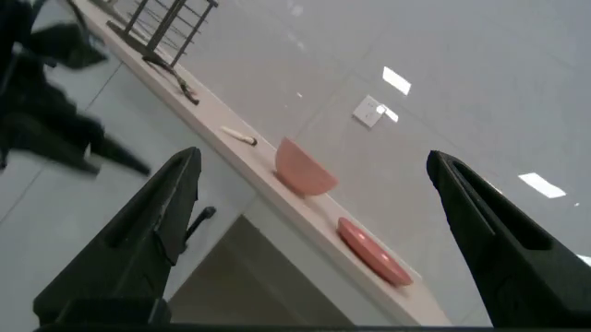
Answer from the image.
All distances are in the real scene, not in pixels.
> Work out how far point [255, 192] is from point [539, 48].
Point [539, 48] lies at a distance from point [255, 192] of about 989mm.
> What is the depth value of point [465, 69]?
Point [465, 69] sits 964mm from the camera.
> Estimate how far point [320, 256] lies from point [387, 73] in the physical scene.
The estimated distance from point [320, 256] to point [387, 73] is 786mm.
